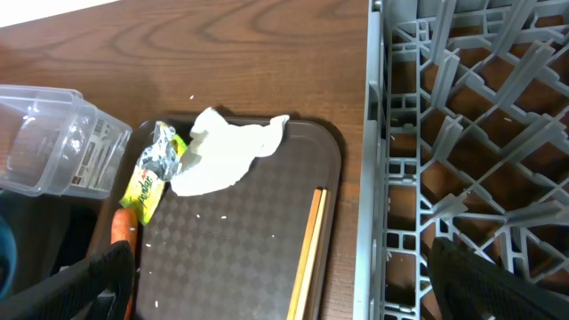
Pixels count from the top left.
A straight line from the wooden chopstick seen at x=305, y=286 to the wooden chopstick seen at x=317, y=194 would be 9.0 cm long.
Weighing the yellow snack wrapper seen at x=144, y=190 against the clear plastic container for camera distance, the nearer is the yellow snack wrapper.
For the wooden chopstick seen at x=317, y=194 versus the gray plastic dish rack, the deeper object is the wooden chopstick.
